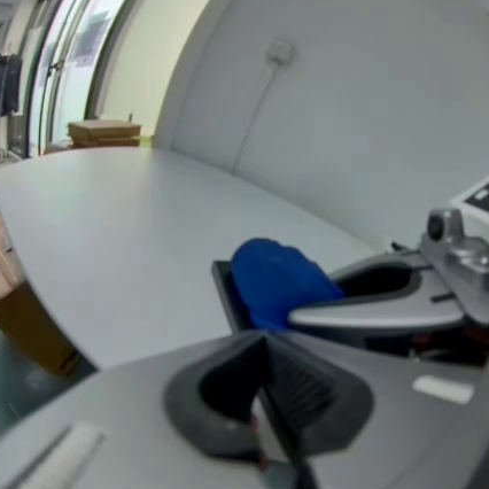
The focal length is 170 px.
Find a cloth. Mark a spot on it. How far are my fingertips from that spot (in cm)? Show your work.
Where the fingertips would meet: pixel (273, 325), depth ≈ 11.0 cm
Cloth: pixel (277, 280), depth ≈ 11.1 cm
Forward = object depth - fingertip depth = 11.1 - 11.0 = 0.1 cm
Right of the fingertips ≈ 0.2 cm
Down from the fingertips ≈ -3.1 cm
Straight-line distance = sqrt(forward^2 + right^2 + down^2) = sqrt(0.1^2 + 0.2^2 + (-3.1)^2) = 3.1 cm
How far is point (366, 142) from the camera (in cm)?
50.8
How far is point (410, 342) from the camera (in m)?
0.061
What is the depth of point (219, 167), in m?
0.629
